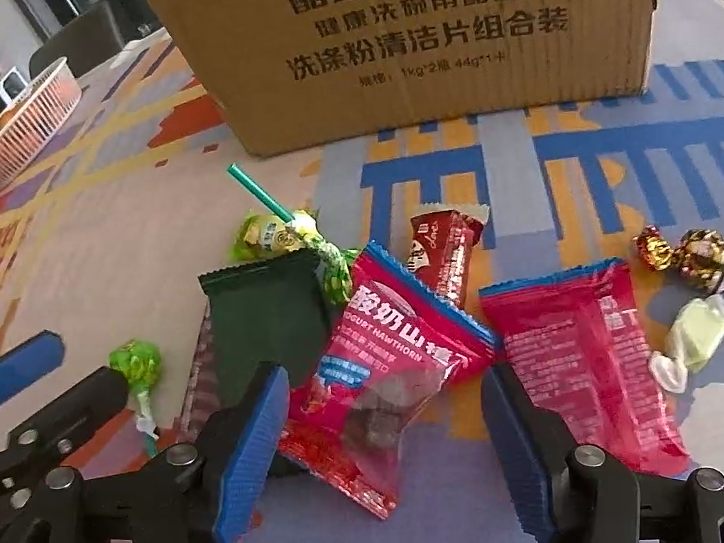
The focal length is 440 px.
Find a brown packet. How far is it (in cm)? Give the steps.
Location: (446, 247)
Opposite edges: (410, 239), (471, 257)
Size in the image = sqrt((471 - 410)^2 + (257 - 239)^2) = 64 px
Actual size ≈ 2.4 cm
Depth = focal length * actual size / size in the image = 440 * 2.4 / 64 = 16.5 cm
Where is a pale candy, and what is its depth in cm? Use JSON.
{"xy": [695, 339], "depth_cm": 11.1}
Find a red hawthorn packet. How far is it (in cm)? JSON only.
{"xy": [386, 368], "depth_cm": 12.4}
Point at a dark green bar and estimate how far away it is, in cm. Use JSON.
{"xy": [272, 325], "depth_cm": 16.2}
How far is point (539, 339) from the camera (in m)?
0.13
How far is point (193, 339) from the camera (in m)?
0.19
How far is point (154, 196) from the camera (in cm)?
27.7
